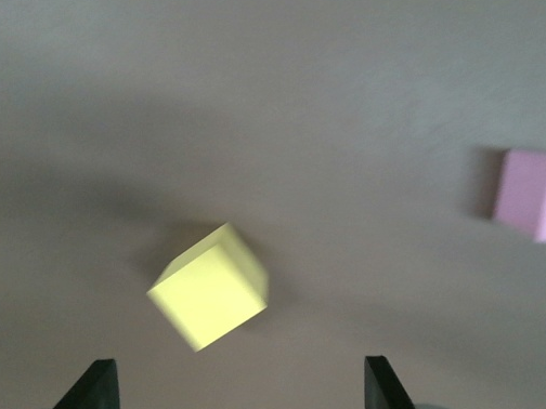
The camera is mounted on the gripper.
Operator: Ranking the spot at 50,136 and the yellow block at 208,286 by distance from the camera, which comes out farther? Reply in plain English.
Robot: As for the spot at 50,136 and the yellow block at 208,286, the farther away is the spot at 50,136.
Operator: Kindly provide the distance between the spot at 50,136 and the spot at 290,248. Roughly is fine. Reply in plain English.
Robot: The spot at 290,248 lies at a distance from the spot at 50,136 of about 22 centimeters.
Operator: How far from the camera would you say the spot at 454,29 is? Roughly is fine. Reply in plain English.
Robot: From the lens, the spot at 454,29 is about 32 centimeters away.
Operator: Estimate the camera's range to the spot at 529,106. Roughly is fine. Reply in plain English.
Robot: The photo places the spot at 529,106 at a depth of 33 centimeters.
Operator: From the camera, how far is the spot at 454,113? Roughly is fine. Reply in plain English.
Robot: Along the camera's viewing axis, the spot at 454,113 is 33 centimeters out.
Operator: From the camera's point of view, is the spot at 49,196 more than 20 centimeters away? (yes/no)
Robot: Yes.
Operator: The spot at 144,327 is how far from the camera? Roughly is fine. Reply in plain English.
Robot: The spot at 144,327 appears at a camera distance of 38 centimeters.
